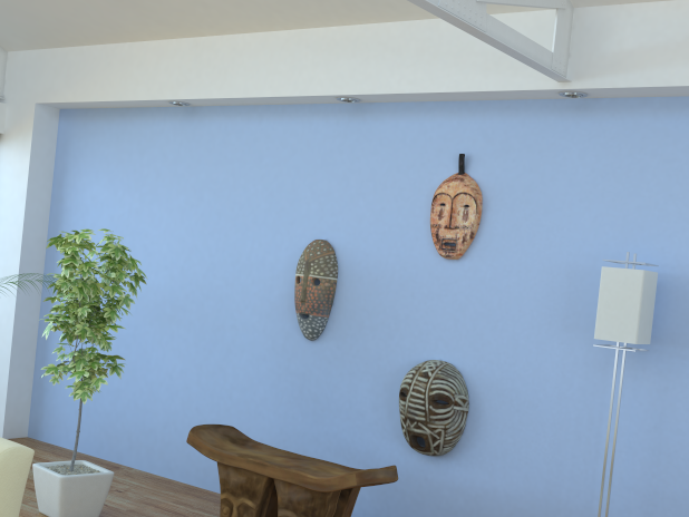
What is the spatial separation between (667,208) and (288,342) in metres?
2.10

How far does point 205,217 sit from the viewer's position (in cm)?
572

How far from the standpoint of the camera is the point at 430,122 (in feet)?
16.1

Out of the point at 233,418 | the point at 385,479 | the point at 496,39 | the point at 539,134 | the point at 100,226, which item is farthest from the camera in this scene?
the point at 100,226

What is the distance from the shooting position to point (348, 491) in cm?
436

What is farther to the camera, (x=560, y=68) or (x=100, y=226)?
(x=100, y=226)

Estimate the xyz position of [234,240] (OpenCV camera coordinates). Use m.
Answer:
(-0.62, -0.10, 5.59)

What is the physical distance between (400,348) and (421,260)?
451mm

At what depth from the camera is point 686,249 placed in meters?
4.18

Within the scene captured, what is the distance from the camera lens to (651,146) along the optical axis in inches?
169

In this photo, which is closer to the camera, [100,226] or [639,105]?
[639,105]

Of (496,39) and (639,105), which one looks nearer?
(496,39)

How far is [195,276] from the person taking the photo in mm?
5739

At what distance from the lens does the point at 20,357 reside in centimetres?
641

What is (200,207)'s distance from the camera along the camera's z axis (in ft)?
18.9

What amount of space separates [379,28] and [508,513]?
239 centimetres

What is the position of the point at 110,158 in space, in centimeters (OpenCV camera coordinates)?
(-148, -63, 622)

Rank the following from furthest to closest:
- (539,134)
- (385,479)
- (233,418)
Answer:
1. (233,418)
2. (539,134)
3. (385,479)

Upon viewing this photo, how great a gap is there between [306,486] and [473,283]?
1258 mm

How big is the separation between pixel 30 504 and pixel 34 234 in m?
2.15

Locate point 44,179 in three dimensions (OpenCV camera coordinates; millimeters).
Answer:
(-1983, -519, 6468)

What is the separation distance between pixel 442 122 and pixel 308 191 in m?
0.86

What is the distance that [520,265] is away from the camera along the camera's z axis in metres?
4.60
